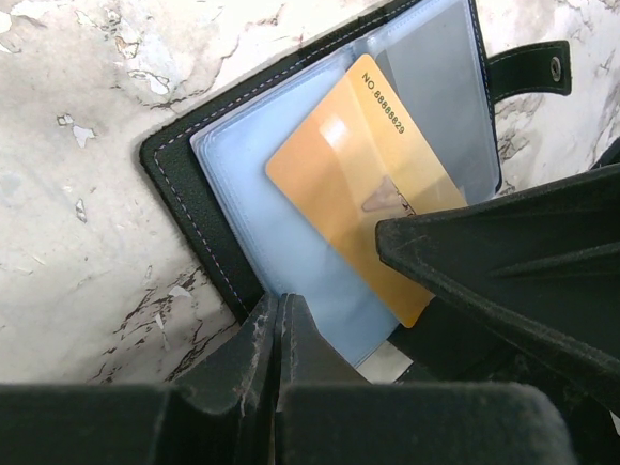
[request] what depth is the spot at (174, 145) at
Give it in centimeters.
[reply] Roughly 12 cm.
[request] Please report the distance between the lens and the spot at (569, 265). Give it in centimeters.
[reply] Roughly 12 cm.
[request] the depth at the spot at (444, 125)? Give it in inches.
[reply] Roughly 7 in.
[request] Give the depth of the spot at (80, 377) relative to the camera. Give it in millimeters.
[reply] Roughly 118 mm.
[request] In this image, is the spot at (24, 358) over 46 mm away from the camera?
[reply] Yep.
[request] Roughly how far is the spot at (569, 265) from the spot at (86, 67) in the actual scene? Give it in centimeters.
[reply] Roughly 13 cm.
